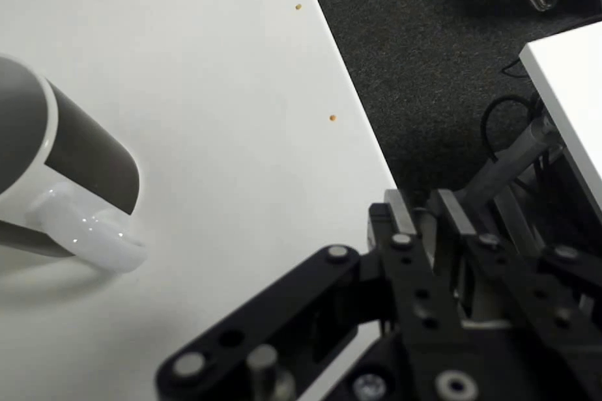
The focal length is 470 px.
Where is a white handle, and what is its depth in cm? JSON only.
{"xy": [90, 234], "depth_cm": 22.3}
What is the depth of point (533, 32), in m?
1.408
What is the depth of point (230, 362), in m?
0.083
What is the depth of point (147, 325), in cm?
28.2
